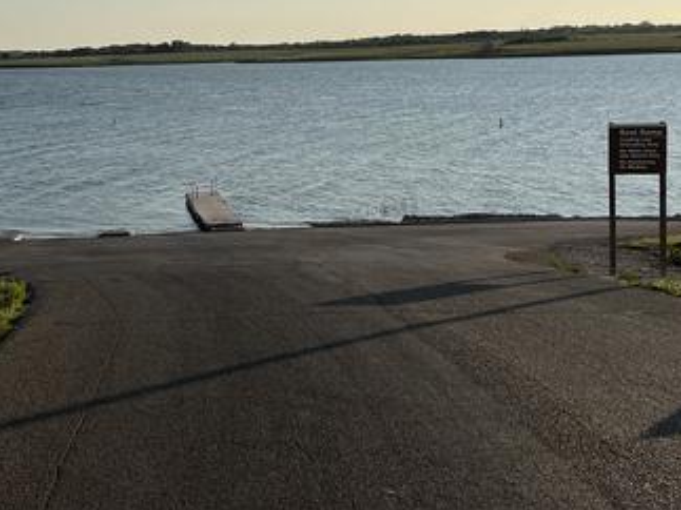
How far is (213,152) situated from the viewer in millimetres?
74236

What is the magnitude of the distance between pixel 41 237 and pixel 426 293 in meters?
23.9

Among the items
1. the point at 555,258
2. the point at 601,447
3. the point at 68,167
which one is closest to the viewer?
the point at 601,447

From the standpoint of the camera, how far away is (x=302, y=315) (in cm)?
1462

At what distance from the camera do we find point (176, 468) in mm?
7807

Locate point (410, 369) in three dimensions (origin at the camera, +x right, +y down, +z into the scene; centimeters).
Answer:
(65, 110, 1105)

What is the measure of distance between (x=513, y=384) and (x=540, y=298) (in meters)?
6.11

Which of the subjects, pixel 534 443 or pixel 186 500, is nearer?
pixel 186 500

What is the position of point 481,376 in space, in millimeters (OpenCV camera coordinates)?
(1292, 1119, 10807)

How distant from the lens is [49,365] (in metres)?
11.2

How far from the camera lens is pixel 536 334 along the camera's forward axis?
13.2 meters

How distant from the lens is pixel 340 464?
7.96 metres

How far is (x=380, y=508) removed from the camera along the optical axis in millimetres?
7098

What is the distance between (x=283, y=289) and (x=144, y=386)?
734 centimetres

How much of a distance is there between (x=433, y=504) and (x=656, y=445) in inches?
87.1

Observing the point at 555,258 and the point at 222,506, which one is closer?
the point at 222,506

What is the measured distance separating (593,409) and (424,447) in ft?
6.26

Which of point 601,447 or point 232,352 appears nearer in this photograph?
point 601,447

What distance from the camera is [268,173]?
6203 centimetres

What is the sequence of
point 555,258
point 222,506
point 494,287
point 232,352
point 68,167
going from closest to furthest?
point 222,506 → point 232,352 → point 494,287 → point 555,258 → point 68,167

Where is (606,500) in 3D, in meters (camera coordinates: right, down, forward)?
(1.62, 1.51, 7.36)

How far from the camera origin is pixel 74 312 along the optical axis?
1518 cm

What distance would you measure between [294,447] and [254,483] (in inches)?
33.7
